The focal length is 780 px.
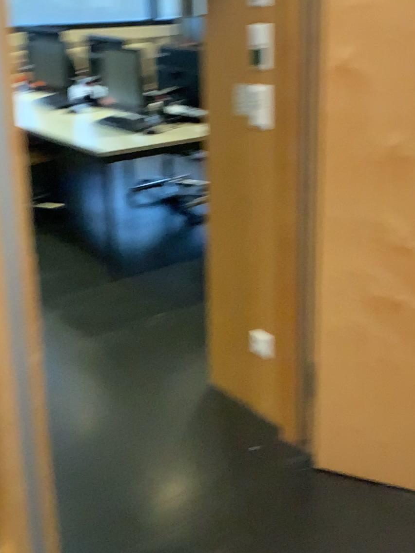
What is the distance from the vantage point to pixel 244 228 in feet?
9.00

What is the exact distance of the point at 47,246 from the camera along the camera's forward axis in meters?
4.84

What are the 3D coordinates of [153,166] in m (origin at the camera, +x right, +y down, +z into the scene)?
(-0.32, -0.65, 4.57)

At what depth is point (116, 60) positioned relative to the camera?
4.43m

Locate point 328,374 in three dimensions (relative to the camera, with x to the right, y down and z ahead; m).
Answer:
(0.39, 0.31, 2.53)

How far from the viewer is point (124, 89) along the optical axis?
14.6 ft

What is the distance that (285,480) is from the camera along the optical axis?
2.61m

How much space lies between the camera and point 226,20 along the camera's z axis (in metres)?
2.53

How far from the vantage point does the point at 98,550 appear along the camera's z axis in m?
2.34

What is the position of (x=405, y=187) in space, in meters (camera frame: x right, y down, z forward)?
(0.57, -0.25, 2.21)

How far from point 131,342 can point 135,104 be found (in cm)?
159

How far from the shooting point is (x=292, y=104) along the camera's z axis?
7.65 ft

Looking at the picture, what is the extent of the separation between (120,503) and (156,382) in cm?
77

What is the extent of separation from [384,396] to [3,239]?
129cm

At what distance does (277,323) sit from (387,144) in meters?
0.78

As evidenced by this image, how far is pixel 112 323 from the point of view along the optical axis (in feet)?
12.4

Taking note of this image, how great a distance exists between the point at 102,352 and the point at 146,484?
972mm

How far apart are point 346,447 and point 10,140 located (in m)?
1.49
